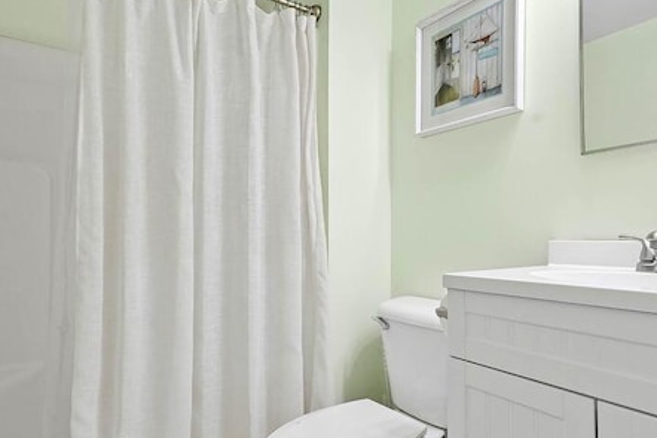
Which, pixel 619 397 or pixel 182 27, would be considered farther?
pixel 182 27

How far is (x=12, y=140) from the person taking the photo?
1.68 metres

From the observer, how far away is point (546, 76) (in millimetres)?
1268

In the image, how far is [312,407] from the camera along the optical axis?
1534 millimetres

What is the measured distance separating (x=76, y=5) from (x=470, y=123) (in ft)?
4.23

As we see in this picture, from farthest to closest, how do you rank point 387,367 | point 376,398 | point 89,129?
point 376,398 > point 387,367 > point 89,129

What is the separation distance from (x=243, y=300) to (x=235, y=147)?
21.0 inches

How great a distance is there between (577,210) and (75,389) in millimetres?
1495

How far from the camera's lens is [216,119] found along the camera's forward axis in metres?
1.45

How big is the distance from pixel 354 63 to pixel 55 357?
1.62m

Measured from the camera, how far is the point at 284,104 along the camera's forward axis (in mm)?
1569

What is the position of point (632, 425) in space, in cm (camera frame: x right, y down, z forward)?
(48, 32, 63)

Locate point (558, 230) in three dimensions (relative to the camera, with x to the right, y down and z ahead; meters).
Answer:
(0.68, 0.04, 1.21)

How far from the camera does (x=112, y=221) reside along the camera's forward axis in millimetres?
1270

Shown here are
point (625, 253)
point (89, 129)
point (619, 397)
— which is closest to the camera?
point (619, 397)

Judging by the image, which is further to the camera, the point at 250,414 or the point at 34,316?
the point at 34,316

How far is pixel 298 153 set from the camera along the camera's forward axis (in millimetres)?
1567

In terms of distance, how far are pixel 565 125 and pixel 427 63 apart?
0.62 meters

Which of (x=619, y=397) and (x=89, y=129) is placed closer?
(x=619, y=397)

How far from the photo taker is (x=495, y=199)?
1383 millimetres

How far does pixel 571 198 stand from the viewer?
119cm

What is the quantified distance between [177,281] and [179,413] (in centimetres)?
41

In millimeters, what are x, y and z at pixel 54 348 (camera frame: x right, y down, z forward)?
(-1042, 496, 1610)
